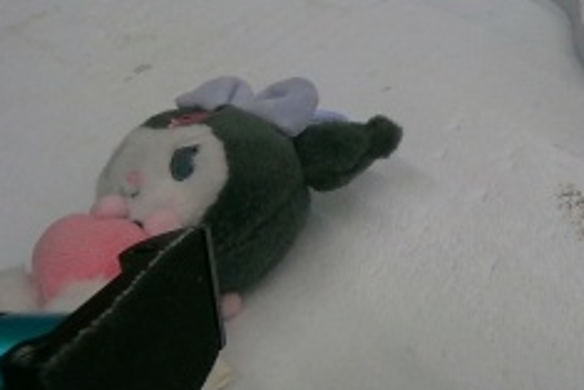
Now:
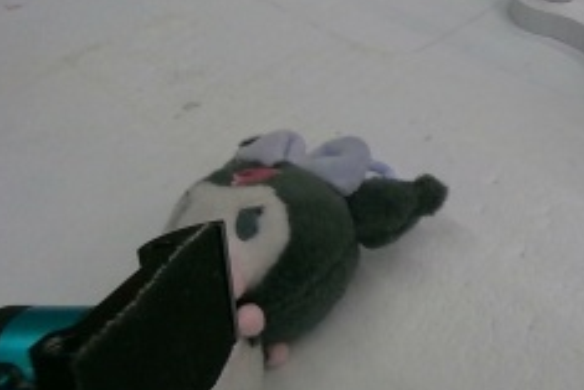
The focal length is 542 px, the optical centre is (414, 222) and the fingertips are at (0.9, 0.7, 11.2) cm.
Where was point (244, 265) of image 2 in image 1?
[180, 206]
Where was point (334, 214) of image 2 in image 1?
[277, 154]
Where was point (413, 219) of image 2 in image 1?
[366, 161]
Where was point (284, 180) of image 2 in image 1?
[223, 119]
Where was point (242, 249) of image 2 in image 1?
[177, 189]
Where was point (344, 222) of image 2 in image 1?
[289, 162]
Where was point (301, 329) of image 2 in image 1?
[251, 277]
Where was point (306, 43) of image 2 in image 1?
[262, 2]
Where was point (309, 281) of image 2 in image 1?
[252, 223]
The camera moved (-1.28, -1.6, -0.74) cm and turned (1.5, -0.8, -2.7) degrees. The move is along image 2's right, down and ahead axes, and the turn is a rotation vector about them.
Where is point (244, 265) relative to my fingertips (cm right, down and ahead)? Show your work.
In image 1: (180, 206)
Lens distortion: small
Corrected for the turn = (180, 206) rotated by (-1.5, 0.8, 2.7) degrees = (190, 209)
Parallax in y = 209 - 265 = -56 px
Pixels from centre = 209 - 222 = -13 px
Depth = (focal length · move down - pixels from centre · move ahead) / parallax = (542 · (-1.6) - (-13) · (-0.74)) / (-56) = (-867.2 - 9.62) / (-56) = -876.82 / (-56) = 15.7 cm
Right of the camera = (x - centre x) · depth / focal length = (244 - 414) · 15.7 / 542 = -4.9 cm
Down from the camera = (y - centre y) · depth / focal length = (265 - 222) · 15.7 / 542 = 1.2 cm
Offset = (right, down, depth) - fingertips = (-4.9, 1.2, 15.7) - (0.9, 0.7, 11.2) = (-5.8, 0.5, 4.5) cm
Is that point where the fingertips would close? no
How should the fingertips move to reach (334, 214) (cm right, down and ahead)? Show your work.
In image 1: (277, 154)
Lens distortion: small
Corrected for the turn = (277, 154) rotated by (-1.5, 0.8, 2.7) degrees = (288, 162)
Parallax in y = 162 - 214 = -52 px
Pixels from centre = 162 - 222 = -60 px
Depth = (focal length · move down - pixels from centre · move ahead) / parallax = (542 · (-1.6) - (-60) · (-0.74)) / (-52) = (-867.2 - 44.4) / (-52) = -911.6 / (-52) = 17.5 cm
Right of the camera = (x - centre x) · depth / focal length = (334 - 414) · 17.5 / 542 = -2.6 cm
Down from the camera = (y - centre y) · depth / focal length = (214 - 222) · 17.5 / 542 = -0.3 cm
Offset = (right, down, depth) - fingertips = (-2.6, -0.3, 17.5) - (0.9, 0.7, 11.2) = (-3.5, -1.0, 6.3) cm
Is that point where the fingertips would close? no
